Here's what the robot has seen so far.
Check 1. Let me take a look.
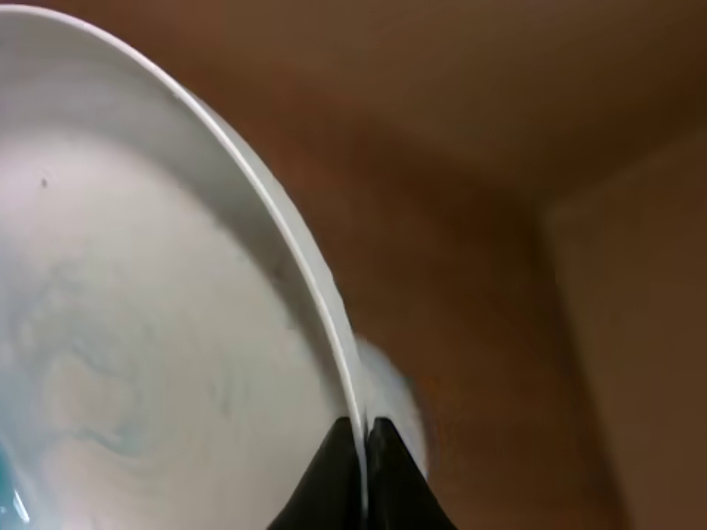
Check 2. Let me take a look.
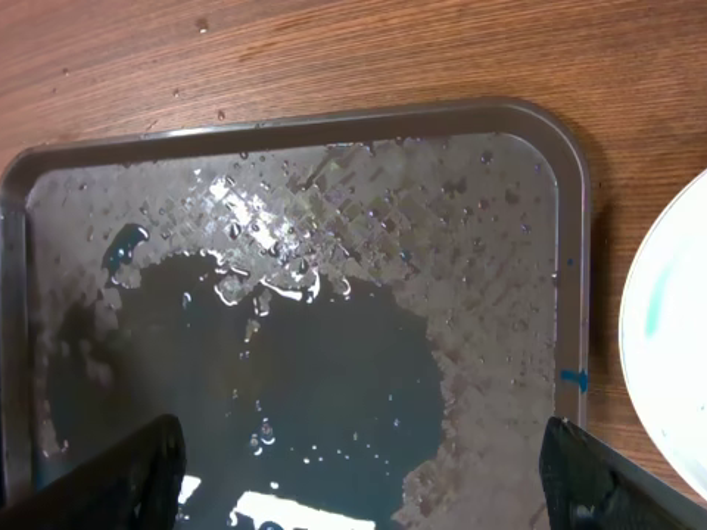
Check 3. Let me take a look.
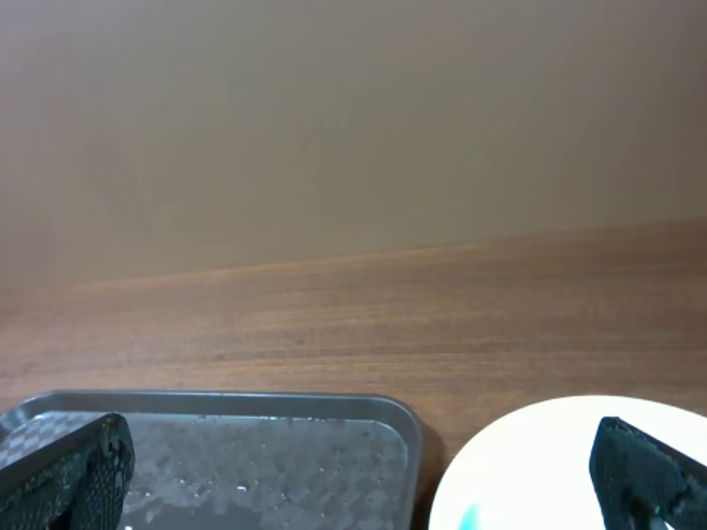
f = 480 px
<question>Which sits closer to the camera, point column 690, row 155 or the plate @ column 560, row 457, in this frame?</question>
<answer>plate @ column 560, row 457</answer>
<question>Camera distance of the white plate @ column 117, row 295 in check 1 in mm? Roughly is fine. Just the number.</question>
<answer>126</answer>
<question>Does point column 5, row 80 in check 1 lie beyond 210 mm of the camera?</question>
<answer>no</answer>
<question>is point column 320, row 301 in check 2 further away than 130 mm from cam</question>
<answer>yes</answer>
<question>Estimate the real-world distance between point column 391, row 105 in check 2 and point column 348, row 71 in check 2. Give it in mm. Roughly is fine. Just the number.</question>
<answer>34</answer>
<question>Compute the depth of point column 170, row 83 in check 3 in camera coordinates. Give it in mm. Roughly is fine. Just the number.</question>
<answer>595</answer>
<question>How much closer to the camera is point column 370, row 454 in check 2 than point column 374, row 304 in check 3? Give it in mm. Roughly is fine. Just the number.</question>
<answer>248</answer>
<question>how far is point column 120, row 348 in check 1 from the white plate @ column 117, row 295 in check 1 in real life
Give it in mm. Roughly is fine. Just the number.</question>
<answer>14</answer>
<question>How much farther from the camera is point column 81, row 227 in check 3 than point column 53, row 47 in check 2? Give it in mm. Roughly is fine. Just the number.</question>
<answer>372</answer>
